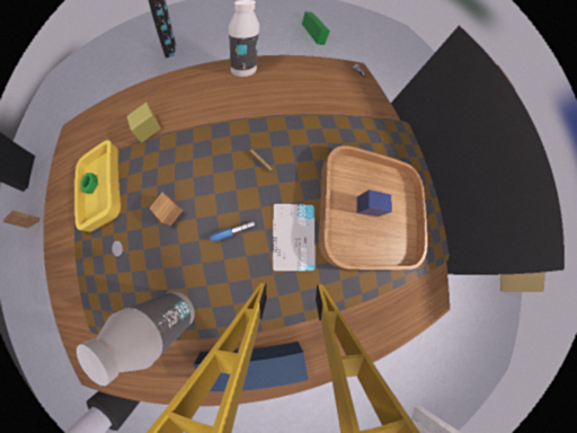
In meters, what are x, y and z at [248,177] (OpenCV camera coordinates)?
(-0.054, -0.052, 0.253)

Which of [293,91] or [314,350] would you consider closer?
[314,350]

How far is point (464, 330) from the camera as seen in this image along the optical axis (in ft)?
3.719

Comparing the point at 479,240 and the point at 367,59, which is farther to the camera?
the point at 367,59

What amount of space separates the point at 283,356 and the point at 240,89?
1.335 ft

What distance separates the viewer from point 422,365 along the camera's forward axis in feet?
3.293

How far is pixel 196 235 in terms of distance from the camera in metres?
0.228

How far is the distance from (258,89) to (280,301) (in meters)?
0.339

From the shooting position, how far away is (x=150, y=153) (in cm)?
23.5

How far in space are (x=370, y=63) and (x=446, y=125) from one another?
75.43 inches

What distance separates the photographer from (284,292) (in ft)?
0.761

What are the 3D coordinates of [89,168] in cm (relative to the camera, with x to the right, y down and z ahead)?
(-35.7, -8.6, 20.7)

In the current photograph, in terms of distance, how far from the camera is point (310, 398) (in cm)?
85.7

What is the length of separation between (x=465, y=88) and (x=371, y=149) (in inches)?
15.19

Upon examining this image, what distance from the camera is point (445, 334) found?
3.578 ft

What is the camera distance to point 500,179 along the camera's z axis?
0.255 m

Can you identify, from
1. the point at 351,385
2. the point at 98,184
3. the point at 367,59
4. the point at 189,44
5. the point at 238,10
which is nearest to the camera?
the point at 238,10
